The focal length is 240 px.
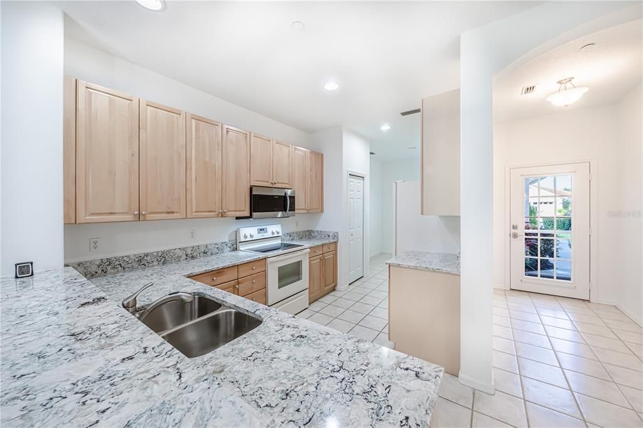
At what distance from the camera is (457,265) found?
7.20 feet

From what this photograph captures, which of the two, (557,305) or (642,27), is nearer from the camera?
(642,27)

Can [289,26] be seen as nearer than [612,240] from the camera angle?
Yes

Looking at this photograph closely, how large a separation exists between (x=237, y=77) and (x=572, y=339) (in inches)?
175

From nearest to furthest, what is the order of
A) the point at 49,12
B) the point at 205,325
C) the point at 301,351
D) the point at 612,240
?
the point at 301,351, the point at 205,325, the point at 49,12, the point at 612,240

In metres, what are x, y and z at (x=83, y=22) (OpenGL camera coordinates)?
(-1.73, 1.39, -1.76)

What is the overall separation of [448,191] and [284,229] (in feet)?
8.36

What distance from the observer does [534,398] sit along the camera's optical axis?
5.89ft

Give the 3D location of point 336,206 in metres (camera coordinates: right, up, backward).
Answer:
(0.25, 0.12, -4.16)

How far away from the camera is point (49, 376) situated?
57 cm

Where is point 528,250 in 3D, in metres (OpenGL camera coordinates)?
(3.36, -0.60, -3.92)

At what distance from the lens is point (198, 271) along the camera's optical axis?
218 cm

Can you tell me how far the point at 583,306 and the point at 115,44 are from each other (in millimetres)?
6120

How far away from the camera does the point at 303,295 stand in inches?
132

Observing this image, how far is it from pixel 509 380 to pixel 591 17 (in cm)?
261

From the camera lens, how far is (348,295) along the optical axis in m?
3.94

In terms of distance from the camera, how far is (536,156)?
3812 millimetres

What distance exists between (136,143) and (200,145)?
0.56 metres

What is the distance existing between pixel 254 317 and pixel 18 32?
2242mm

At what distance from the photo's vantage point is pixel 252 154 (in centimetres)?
301

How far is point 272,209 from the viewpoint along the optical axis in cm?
326

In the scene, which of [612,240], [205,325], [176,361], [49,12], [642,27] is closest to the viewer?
[176,361]

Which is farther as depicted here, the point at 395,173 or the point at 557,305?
the point at 395,173
